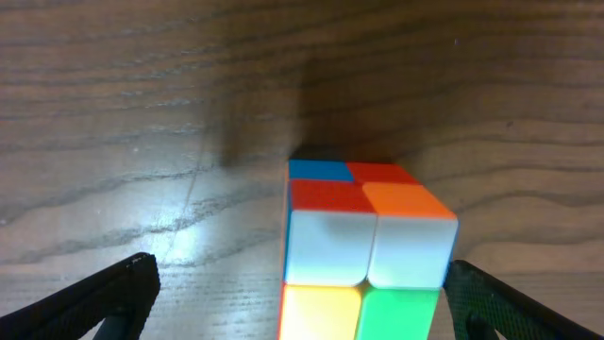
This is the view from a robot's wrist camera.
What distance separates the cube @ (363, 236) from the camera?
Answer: ~8.7 cm
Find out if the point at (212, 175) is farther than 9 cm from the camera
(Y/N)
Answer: Y
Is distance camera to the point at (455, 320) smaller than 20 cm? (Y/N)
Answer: Y
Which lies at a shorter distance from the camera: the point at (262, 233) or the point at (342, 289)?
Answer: the point at (342, 289)
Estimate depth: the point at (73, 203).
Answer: ~13.4 cm
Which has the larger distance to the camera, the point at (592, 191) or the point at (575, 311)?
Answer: the point at (575, 311)
